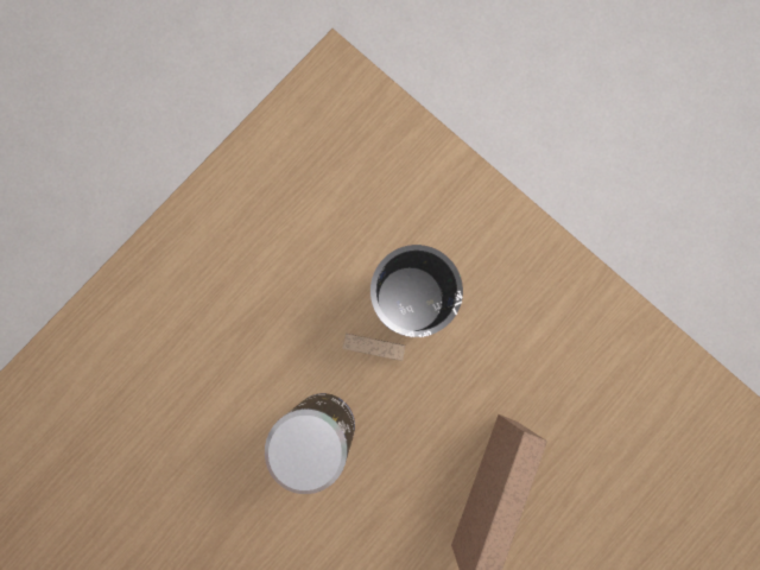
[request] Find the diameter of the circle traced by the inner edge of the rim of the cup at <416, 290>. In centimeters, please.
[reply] 7
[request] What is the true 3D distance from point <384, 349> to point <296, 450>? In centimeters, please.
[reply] 14
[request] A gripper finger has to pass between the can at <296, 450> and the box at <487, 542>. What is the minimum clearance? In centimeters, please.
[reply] 13
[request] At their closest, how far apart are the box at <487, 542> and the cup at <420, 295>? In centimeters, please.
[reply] 11
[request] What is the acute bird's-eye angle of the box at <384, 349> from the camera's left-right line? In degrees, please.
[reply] 11
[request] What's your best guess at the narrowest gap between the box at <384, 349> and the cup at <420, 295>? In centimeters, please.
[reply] 1
